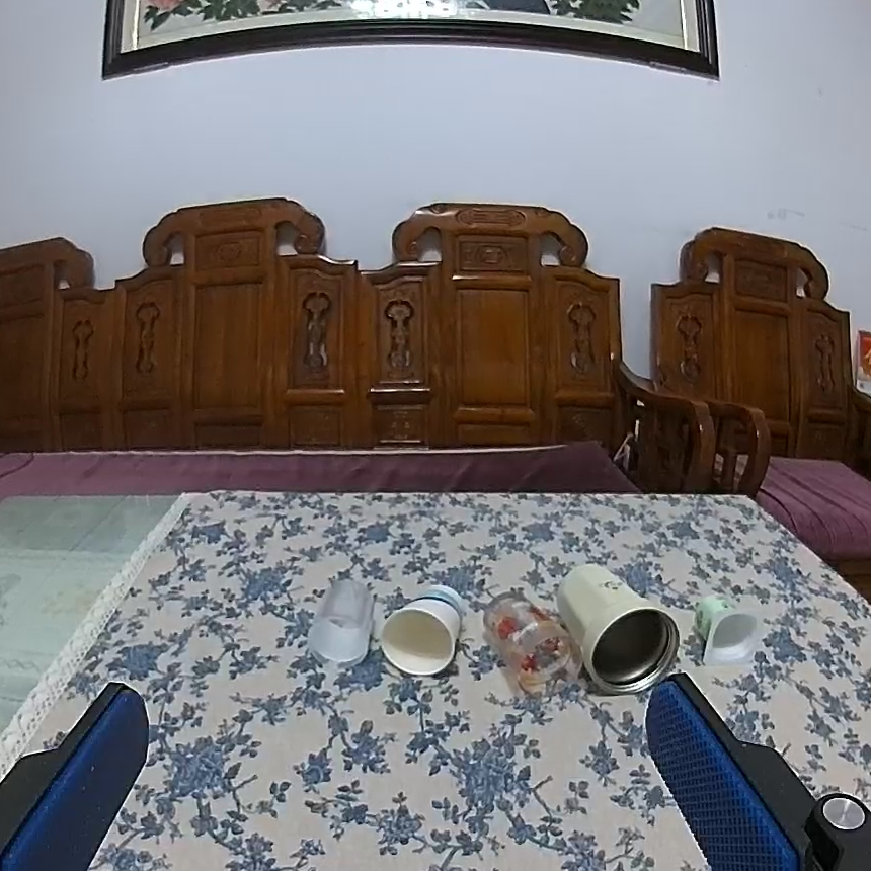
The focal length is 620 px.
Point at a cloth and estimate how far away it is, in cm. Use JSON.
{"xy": [400, 835], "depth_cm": 40.4}
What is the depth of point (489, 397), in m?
1.62
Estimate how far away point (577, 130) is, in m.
1.45
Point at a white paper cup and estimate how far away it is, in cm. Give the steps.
Pixel: (421, 629)
Edges: (380, 634), (462, 634)
Size in the image = 462 − 380 = 82 px
Real size ≈ 7.8 cm
Distance from the camera = focal length × real size ÷ size in the image = 620 × 7.8 ÷ 82 = 59.0 cm
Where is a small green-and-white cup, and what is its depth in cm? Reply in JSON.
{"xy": [726, 629], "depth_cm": 58.6}
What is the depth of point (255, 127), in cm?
147.7
